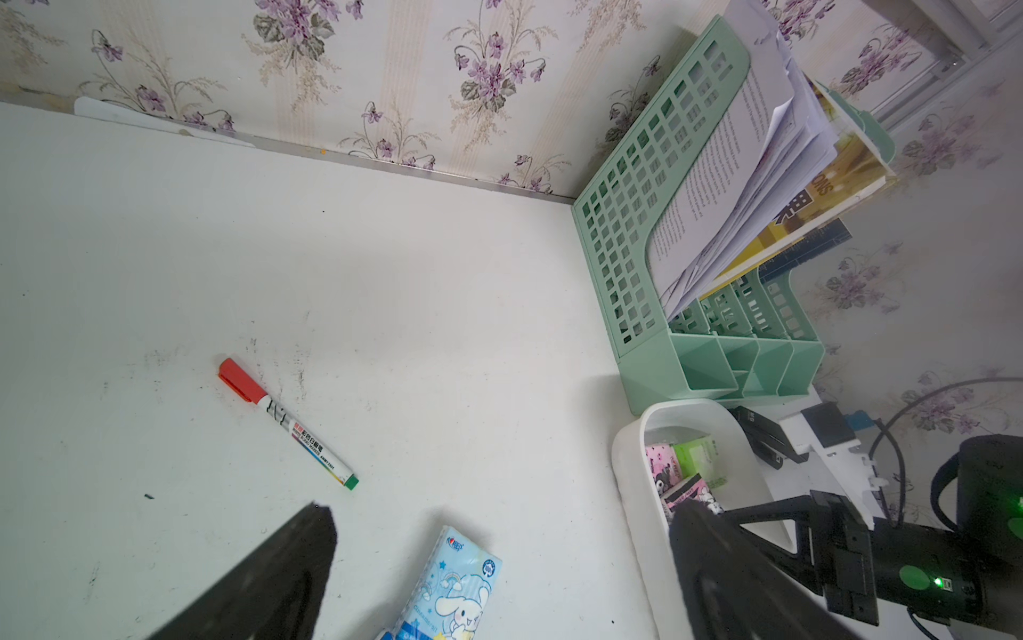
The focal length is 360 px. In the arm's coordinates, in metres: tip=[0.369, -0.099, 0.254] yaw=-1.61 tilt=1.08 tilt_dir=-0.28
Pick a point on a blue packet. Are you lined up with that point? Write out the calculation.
Blue packet: pixel (442, 614)
Spot straight below the gripper: (381, 544)
Offset right in the image ~ 0.047 m
Offset up in the image ~ -0.041 m
Image right, in the arm's axes = (cos(yaw), sin(yaw)) = (cos(-1.61), sin(-1.61)) = (-0.039, -0.999)
Image up, in the arm's axes = (-sin(yaw), cos(yaw)) = (0.999, -0.039)
Move = offset right * image right + offset up * image up = 0.047 * (-0.039, -0.999) + (-0.041) * (0.999, -0.039) = (-0.043, -0.045) m
Target = tip + move = (0.369, -0.099) + (-0.043, -0.045) = (0.326, -0.144) m
Length of the move = sqrt((-0.043)**2 + (-0.045)**2) = 0.062 m
Lined up (within 0.02 m)? 0.062 >= 0.02, so no
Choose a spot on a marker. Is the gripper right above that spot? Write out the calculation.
Marker: pixel (246, 388)
Spot straight below the gripper: (381, 544)
Offset right in the image ~ -0.124 m
Offset up in the image ~ 0.101 m
Image right, in the arm's axes = (cos(yaw), sin(yaw)) = (cos(-1.61), sin(-1.61)) = (-0.039, -0.999)
Image up, in the arm's axes = (-sin(yaw), cos(yaw)) = (0.999, -0.039)
Move = offset right * image right + offset up * image up = -0.124 * (-0.039, -0.999) + 0.101 * (0.999, -0.039) = (0.106, 0.120) m
Target = tip + move = (0.369, -0.099) + (0.106, 0.120) = (0.475, 0.021) m
Length of the move = sqrt(0.106**2 + 0.120**2) = 0.160 m
Lined up (within 0.02 m)? 0.160 >= 0.02, so no
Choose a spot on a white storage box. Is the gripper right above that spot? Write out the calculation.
White storage box: pixel (680, 421)
Spot straight below the gripper: (381, 544)
Offset right in the image ~ 0.328 m
Offset up in the image ~ 0.124 m
Image right, in the arm's axes = (cos(yaw), sin(yaw)) = (cos(-1.61), sin(-1.61)) = (-0.039, -0.999)
Image up, in the arm's axes = (-sin(yaw), cos(yaw)) = (0.999, -0.039)
Move = offset right * image right + offset up * image up = 0.328 * (-0.039, -0.999) + 0.124 * (0.999, -0.039) = (0.111, -0.333) m
Target = tip + move = (0.369, -0.099) + (0.111, -0.333) = (0.480, -0.432) m
Length of the move = sqrt(0.111**2 + (-0.333)**2) = 0.351 m
Lined up (within 0.02 m)? 0.351 >= 0.02, so no
